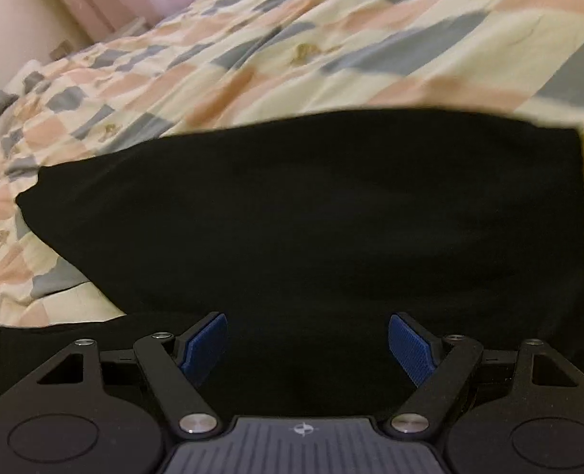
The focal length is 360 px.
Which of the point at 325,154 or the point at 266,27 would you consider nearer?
the point at 325,154

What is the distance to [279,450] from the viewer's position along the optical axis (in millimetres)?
51

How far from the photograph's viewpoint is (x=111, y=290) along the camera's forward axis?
1.098 ft

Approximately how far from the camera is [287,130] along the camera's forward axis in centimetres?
33.3

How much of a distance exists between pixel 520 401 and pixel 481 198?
0.186m

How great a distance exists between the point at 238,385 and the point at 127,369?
5.34 inches

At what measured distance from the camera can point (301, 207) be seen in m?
0.278

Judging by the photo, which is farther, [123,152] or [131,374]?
[123,152]

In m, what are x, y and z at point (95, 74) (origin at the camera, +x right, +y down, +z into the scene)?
(-0.620, -0.510, 0.919)

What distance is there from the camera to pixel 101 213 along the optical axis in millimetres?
434

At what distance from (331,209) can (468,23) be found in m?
0.279

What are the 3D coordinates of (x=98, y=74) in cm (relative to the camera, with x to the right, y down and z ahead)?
(-60.4, -50.3, 91.3)

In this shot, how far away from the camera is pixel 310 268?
9.46 inches

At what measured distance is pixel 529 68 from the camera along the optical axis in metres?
0.251

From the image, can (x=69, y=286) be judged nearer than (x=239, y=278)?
No

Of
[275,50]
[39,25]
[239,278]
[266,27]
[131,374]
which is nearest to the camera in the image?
[131,374]

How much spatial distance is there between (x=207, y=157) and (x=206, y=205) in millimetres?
70

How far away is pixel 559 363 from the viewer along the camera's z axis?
67 mm

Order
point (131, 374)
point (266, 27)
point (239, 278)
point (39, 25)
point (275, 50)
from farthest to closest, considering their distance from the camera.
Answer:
point (39, 25), point (266, 27), point (275, 50), point (239, 278), point (131, 374)

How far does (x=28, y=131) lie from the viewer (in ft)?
2.698

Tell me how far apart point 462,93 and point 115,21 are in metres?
2.056

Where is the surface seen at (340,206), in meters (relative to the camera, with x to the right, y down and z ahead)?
(0.036, -0.023, 0.262)

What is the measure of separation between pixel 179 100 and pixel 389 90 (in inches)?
13.15
